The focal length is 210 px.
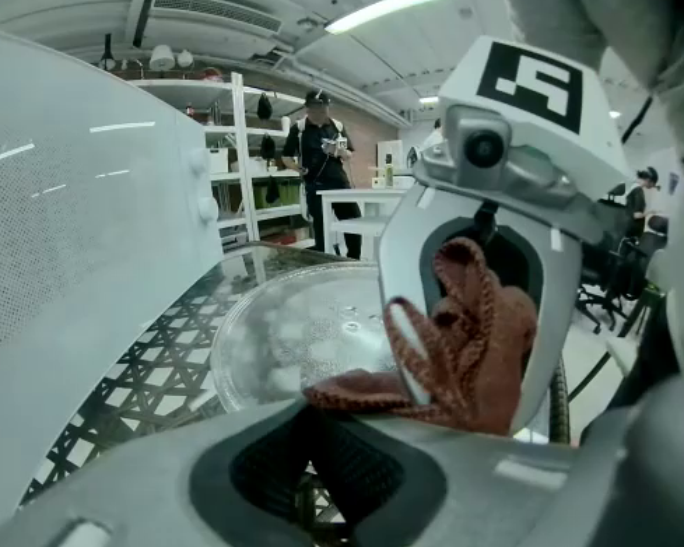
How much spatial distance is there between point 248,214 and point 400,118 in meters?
4.43

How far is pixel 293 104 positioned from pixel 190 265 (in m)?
2.66

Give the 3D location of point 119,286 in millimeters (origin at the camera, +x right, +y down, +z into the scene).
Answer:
(-181, 5, 117)

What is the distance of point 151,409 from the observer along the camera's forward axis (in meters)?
0.10

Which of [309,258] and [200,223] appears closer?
[200,223]

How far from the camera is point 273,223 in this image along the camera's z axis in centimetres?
274.6

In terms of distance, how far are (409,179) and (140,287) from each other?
4.798 feet

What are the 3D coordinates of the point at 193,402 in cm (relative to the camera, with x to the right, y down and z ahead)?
(-10.7, 9.4, 11.4)

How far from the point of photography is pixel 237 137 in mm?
1603

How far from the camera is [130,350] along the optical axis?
149 millimetres

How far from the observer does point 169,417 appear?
0.10 m

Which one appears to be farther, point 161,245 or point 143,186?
point 161,245

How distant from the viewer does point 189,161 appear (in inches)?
9.35

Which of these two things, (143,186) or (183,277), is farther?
(183,277)

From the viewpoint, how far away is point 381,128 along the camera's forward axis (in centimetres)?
451.2

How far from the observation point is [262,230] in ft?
8.57

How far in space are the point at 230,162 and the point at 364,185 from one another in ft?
10.12
